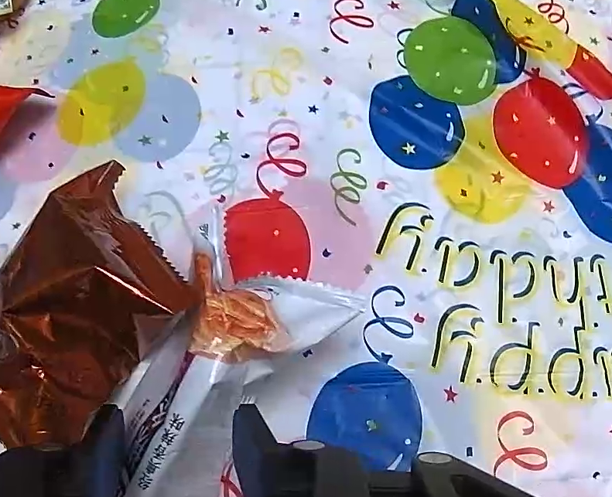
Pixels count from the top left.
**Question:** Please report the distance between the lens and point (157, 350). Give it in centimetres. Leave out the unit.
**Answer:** 16.0

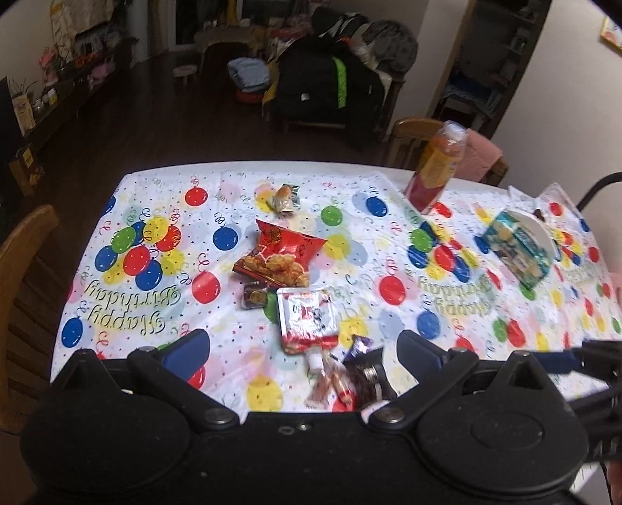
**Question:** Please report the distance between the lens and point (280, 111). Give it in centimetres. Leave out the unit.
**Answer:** 169.3

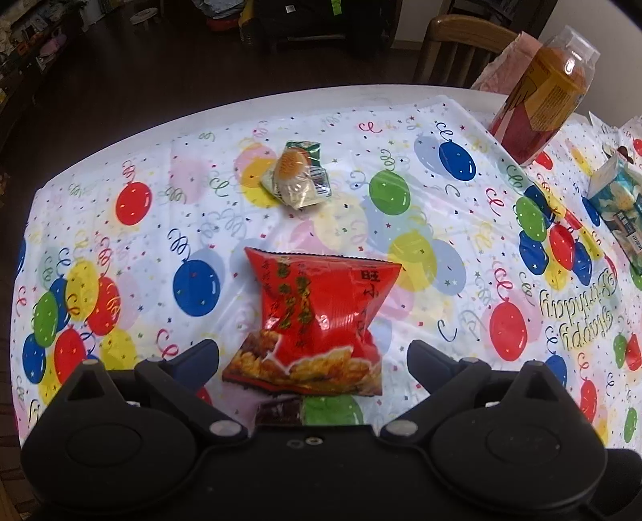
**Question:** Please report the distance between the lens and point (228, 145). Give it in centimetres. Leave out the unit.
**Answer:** 26.1

